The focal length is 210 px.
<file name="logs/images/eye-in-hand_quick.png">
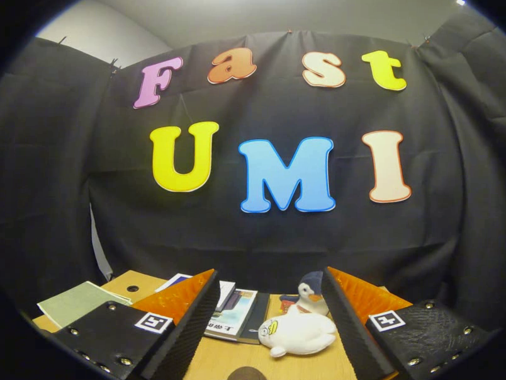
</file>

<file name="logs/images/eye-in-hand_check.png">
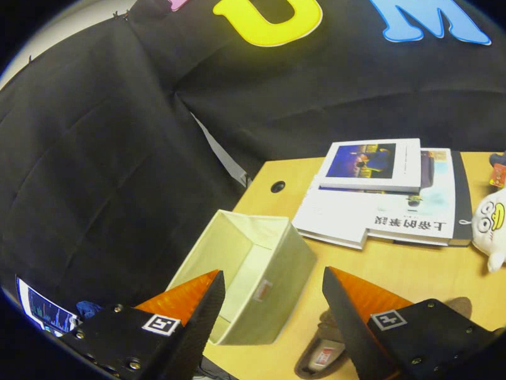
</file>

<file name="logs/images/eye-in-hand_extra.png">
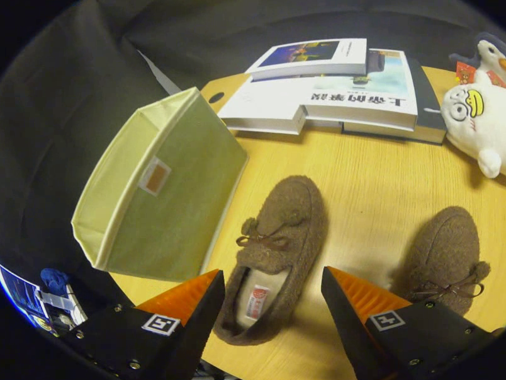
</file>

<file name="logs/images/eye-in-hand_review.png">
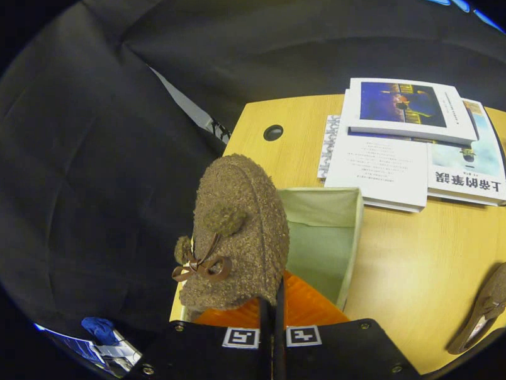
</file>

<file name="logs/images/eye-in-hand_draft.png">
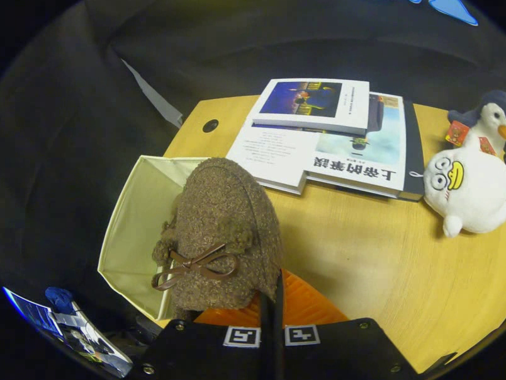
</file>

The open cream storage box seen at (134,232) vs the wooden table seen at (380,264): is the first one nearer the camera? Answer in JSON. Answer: {"value": false}
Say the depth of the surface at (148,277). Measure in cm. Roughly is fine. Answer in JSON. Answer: {"value_cm": 36}
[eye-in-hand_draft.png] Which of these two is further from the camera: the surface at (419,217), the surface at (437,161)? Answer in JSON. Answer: {"value": "surface at (419,217)"}
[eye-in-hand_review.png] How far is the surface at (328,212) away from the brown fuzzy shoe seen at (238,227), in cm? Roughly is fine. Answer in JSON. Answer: {"value_cm": 19}
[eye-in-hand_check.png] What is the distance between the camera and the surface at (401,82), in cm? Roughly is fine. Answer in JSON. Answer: {"value_cm": 37}
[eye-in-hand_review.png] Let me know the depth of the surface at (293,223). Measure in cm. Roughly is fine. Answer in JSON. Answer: {"value_cm": 38}
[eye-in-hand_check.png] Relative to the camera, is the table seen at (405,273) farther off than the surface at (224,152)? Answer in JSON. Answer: {"value": false}
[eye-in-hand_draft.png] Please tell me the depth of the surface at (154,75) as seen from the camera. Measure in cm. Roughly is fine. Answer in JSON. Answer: {"value_cm": 68}
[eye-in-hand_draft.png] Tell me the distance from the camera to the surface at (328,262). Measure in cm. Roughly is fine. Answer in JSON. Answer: {"value_cm": 31}
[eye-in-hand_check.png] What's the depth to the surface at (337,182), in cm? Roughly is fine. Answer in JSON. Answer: {"value_cm": 41}
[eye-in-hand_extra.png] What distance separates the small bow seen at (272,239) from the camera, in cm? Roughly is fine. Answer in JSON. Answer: {"value_cm": 20}
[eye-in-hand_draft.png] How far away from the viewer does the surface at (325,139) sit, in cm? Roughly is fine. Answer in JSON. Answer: {"value_cm": 33}
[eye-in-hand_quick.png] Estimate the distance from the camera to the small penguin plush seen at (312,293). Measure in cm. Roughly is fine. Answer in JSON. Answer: {"value_cm": 40}
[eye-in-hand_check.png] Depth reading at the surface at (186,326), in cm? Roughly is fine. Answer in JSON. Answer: {"value_cm": 7}
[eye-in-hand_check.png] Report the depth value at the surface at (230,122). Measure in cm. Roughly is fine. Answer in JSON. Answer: {"value_cm": 85}
